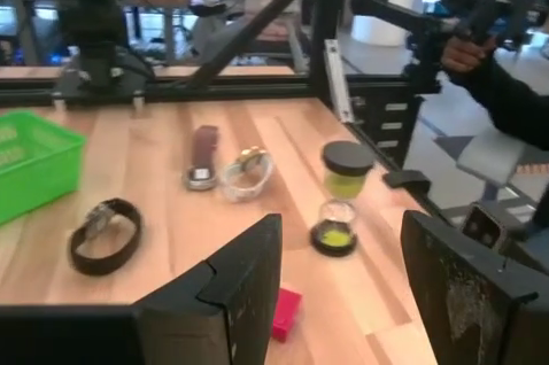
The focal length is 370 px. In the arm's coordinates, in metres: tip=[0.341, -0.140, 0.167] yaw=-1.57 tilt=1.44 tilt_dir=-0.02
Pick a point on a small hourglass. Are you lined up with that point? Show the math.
Small hourglass: pixel (347, 156)
Where the gripper would land if lowered vertically: below the picture
Error right in the picture ~ 0.026 m
Error up in the picture ~ 0.192 m
Picture right, in the arm's axes = (cos(yaw), sin(yaw)) = (cos(-1.57), sin(-1.57)) = (0.001, -1.000)
Picture up, in the arm's axes = (-sin(yaw), cos(yaw)) = (1.000, 0.001)
Move = error right * picture right + error up * picture up = 0.026 * (0.001, -1.000) + 0.192 * (1.000, 0.001) = (0.192, -0.026) m
Goal = tip + move = (0.341, -0.140) + (0.192, -0.026) = (0.533, -0.166) m
Distance to move = sqrt(0.192**2 + (-0.026)**2) = 0.194 m
Lined up (within 0.02 m)? 0.194 >= 0.02, so no
